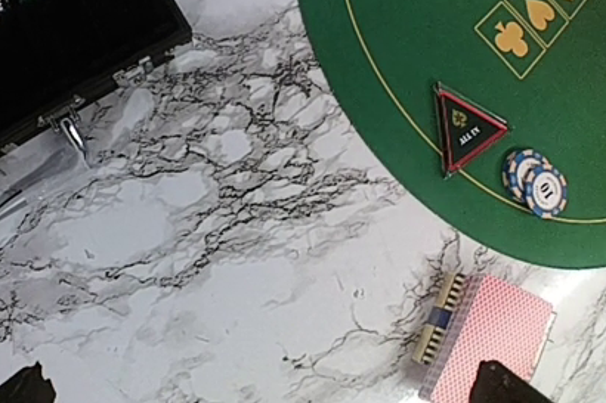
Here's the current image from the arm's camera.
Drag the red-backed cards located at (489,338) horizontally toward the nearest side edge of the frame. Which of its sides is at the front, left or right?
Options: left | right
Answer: right
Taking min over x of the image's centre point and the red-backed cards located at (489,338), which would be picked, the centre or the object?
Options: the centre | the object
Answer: the centre
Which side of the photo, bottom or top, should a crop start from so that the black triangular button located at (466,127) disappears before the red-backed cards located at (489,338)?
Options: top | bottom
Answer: top
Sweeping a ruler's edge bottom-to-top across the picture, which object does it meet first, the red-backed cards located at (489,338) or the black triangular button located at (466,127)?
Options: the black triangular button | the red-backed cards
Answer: the red-backed cards
